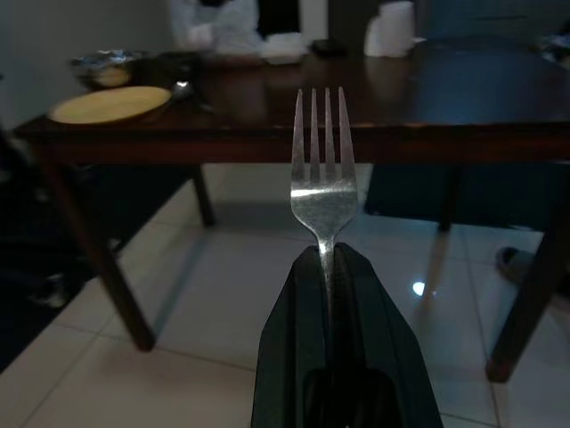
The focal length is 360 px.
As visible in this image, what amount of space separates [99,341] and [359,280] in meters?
1.198

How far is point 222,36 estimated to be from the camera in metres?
0.912

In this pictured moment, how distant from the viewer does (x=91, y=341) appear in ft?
3.527

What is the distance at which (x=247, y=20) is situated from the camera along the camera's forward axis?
916mm

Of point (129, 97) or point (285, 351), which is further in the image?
point (129, 97)

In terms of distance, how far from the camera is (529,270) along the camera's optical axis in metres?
0.727

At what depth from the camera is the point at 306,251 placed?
0.101 meters

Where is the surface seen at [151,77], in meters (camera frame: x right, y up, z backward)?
(-0.305, 0.299, -0.835)

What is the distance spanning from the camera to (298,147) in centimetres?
13.9

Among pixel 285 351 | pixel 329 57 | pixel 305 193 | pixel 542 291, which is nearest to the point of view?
pixel 285 351

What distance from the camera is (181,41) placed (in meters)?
0.902

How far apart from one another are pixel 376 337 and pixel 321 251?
36mm

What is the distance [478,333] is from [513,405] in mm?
195

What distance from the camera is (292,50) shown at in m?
0.929

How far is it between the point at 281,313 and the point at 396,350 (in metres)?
0.024

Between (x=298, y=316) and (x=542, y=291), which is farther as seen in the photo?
(x=542, y=291)

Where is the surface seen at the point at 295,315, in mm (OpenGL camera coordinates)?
(2, -22, -77)
